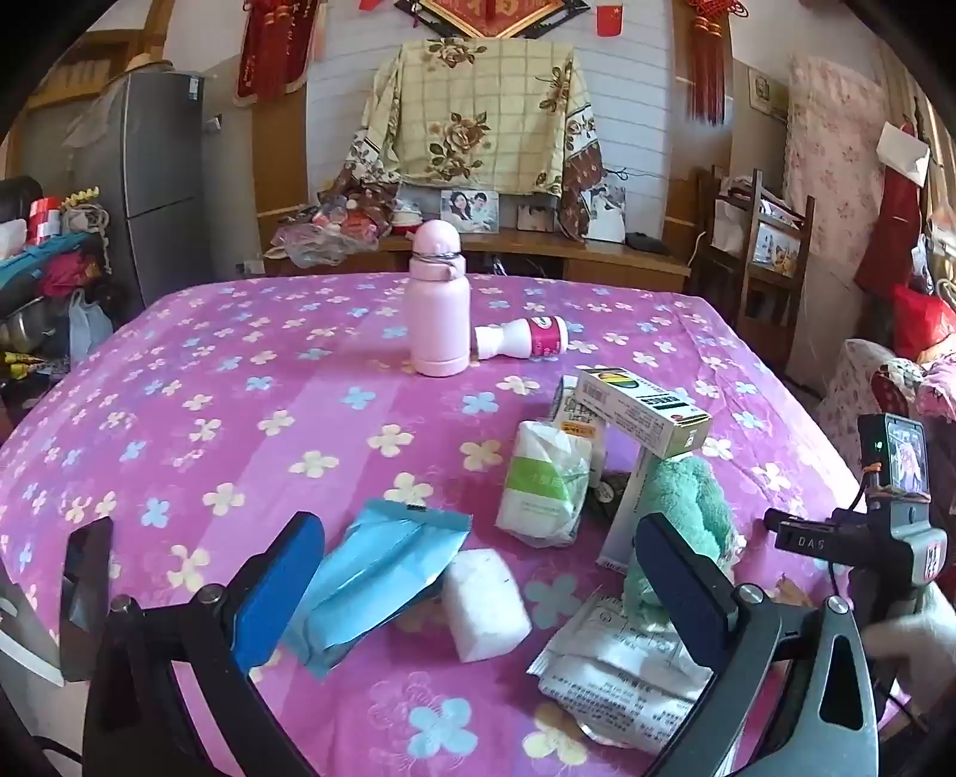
Prompt: How broad is the small white bottle?
Response: 4.6 centimeters

Prompt: Based on this photo, what's the distance between the white block at x=489, y=624 and the small white bottle at x=542, y=335?
Response: 33.1 centimeters

Prompt: What's the span of the small white bottle along its longest direction?
Response: 10.9 centimeters

Prompt: How far away does the white block at x=489, y=624 sit from the point where this was shot?
Response: 15.0 centimeters

Prompt: Depth of the small carton at x=655, y=416 from the viewer?
Response: 21.8 centimeters

